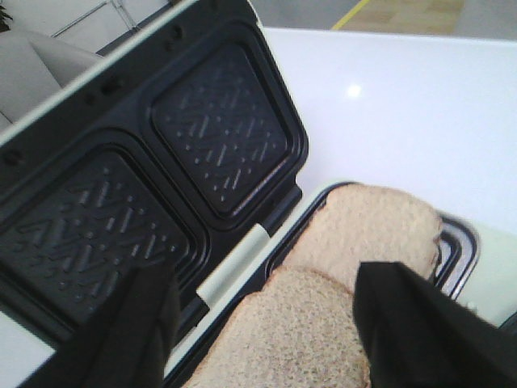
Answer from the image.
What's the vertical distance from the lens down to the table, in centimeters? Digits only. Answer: 32.4
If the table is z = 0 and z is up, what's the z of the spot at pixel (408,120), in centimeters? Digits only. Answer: 0.0
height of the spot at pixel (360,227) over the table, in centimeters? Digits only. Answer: 7.5
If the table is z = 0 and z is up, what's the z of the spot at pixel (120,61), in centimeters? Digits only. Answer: 24.2
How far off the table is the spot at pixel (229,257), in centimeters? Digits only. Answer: 7.6
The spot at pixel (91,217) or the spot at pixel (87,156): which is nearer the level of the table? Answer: spot at pixel (91,217)
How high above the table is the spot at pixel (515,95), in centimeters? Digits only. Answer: 0.0
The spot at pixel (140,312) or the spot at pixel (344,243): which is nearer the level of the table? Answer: spot at pixel (344,243)
